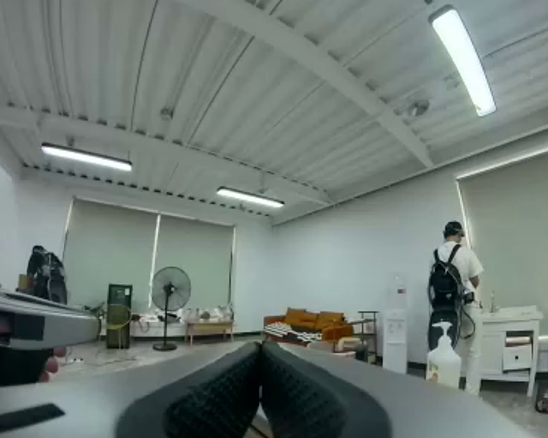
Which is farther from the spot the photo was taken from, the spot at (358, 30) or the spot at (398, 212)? spot at (398, 212)
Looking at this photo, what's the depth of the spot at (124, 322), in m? 3.1
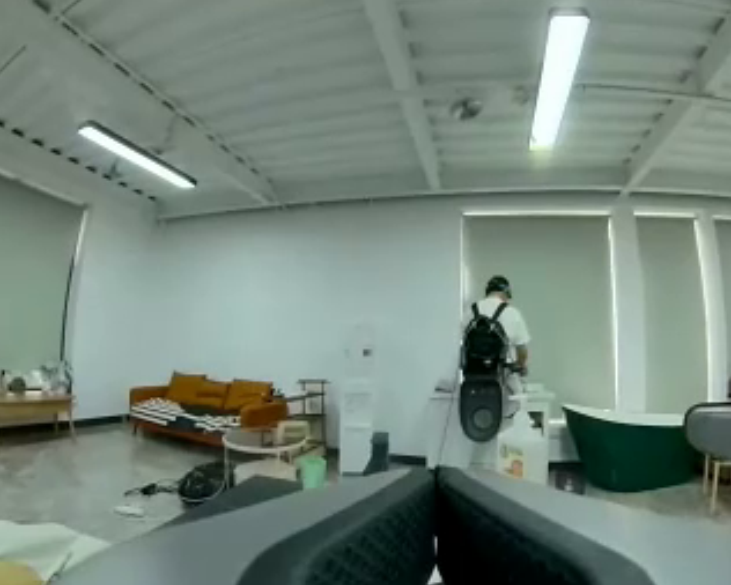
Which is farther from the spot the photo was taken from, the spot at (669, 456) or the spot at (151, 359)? spot at (151, 359)
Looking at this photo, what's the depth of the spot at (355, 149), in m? 3.3
